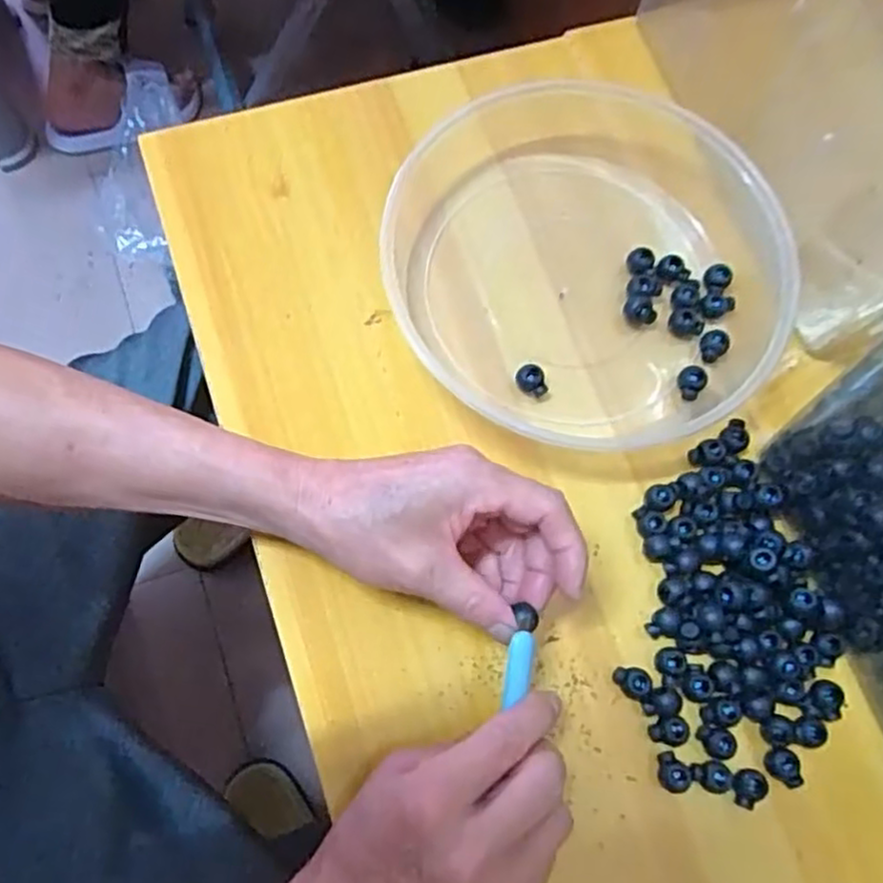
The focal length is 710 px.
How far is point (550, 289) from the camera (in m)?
0.395
